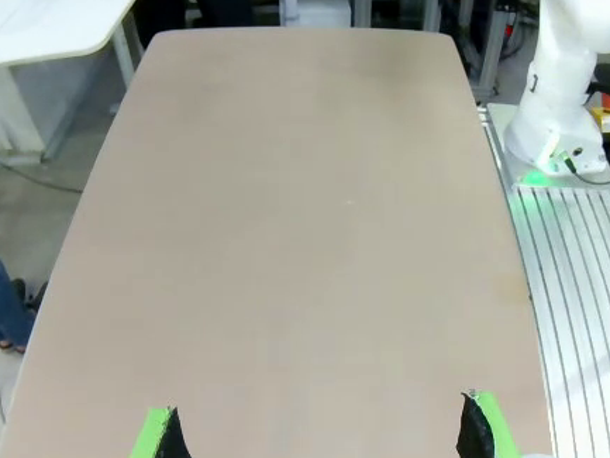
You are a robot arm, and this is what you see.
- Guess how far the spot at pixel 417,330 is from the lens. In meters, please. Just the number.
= 0.561
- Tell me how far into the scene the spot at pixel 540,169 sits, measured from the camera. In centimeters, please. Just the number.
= 92.4
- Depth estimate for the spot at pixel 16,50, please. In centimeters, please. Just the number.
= 102.5
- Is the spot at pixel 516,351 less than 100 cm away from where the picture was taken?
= Yep
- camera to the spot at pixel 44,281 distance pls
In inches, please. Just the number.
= 66.6
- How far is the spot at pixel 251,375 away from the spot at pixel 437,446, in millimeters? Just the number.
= 209
